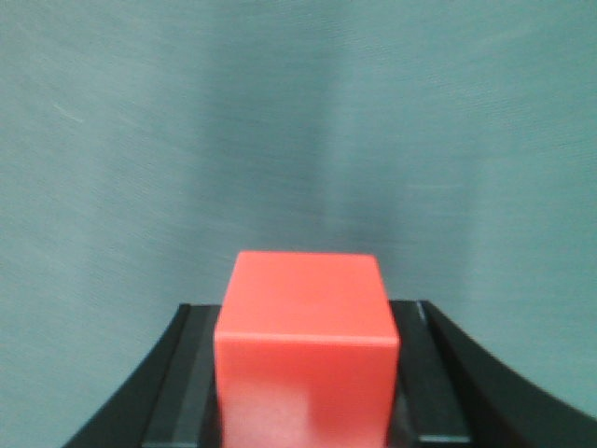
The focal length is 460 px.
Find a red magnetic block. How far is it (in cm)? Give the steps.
Location: (308, 343)
Edges: (215, 350), (397, 350)
Size in pixels = 397 - 215 = 182 px
True size: about 3.4 cm
Distance = focal length * true size / size in pixels = 460 * 3.4 / 182 = 8.6 cm
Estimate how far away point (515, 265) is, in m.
0.192
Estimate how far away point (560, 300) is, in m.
0.190
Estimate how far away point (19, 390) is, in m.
0.208
